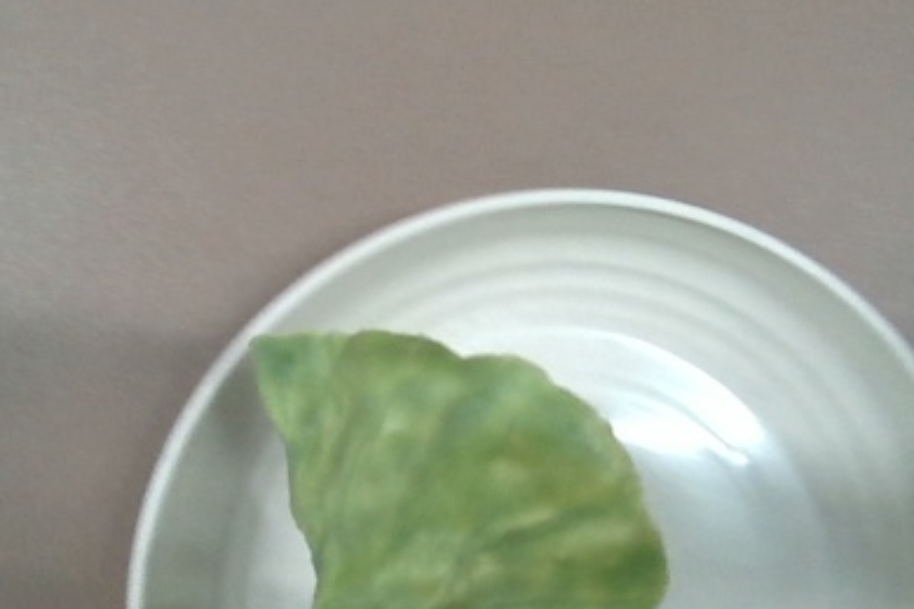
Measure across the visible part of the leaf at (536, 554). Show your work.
Actual size ~ 5.5 cm
Edge pixels: (315, 600), (657, 530)
Size in the image = sqrt((657 - 315)**2 + (600 - 530)**2) = 349 px
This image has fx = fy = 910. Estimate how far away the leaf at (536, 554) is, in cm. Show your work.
Distance = focal length * actual size / size in the image = 910 * 5.5 / 349 = 14.3 cm
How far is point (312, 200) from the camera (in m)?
0.218
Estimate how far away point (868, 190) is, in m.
0.222
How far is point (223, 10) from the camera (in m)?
0.215
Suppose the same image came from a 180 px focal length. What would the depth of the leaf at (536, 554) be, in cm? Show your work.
Distance = focal length * actual size / size in the image = 180 * 5.5 / 349 = 2.8 cm
